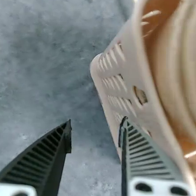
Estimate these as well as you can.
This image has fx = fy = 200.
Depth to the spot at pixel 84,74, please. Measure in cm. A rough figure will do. 24
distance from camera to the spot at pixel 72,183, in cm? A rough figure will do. 26
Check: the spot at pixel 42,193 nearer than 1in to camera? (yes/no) No
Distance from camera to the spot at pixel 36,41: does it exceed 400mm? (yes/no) No
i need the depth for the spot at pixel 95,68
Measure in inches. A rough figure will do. 9
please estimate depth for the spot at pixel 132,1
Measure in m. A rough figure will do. 0.23
